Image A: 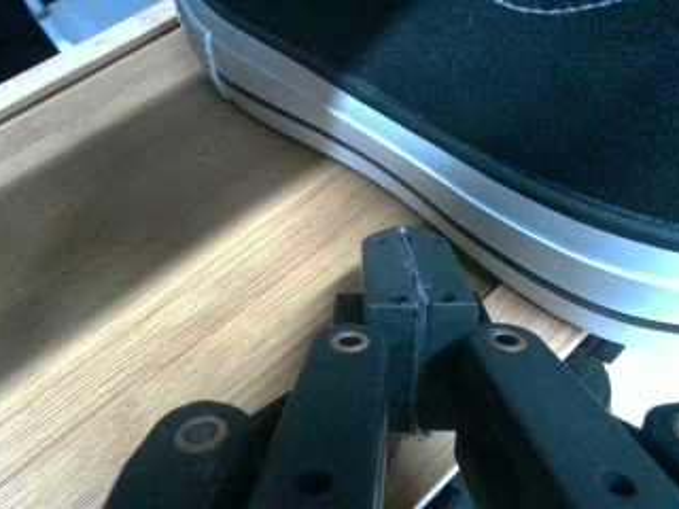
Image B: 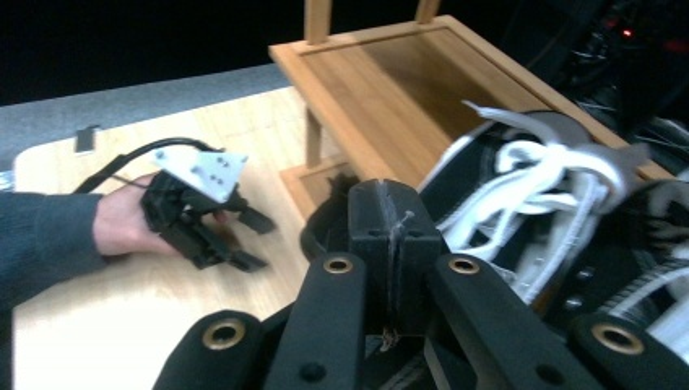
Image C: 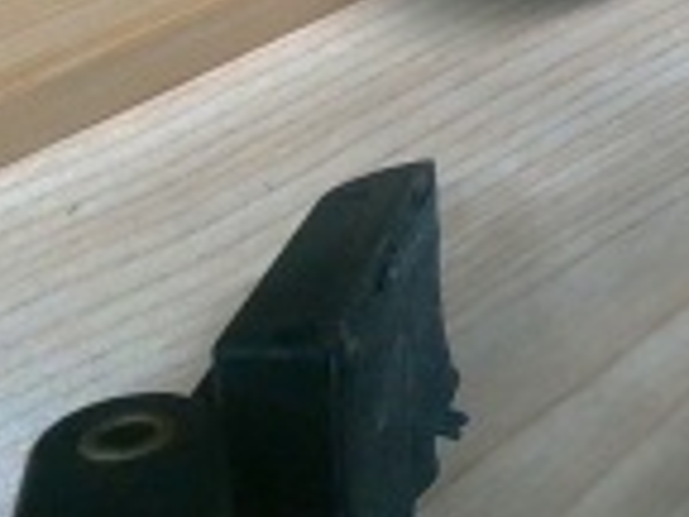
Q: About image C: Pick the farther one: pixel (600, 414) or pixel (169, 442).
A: Pixel (600, 414)
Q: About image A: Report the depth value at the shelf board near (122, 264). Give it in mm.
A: About 138 mm
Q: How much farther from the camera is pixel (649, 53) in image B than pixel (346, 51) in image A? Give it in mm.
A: 1225 mm
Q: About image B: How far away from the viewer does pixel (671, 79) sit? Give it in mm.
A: About 1260 mm
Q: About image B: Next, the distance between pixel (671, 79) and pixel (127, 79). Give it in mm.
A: About 1921 mm
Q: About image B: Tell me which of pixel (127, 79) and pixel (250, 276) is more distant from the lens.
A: Pixel (127, 79)
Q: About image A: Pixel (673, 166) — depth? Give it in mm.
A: About 95 mm
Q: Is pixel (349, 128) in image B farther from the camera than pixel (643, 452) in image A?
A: Yes
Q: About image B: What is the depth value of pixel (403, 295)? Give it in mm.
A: About 82 mm
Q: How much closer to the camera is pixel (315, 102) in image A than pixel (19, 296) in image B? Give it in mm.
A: 205 mm
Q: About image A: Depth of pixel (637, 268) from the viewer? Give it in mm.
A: About 95 mm
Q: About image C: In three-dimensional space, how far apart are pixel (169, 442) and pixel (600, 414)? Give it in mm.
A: About 49 mm
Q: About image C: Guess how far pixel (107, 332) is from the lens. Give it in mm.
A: About 118 mm
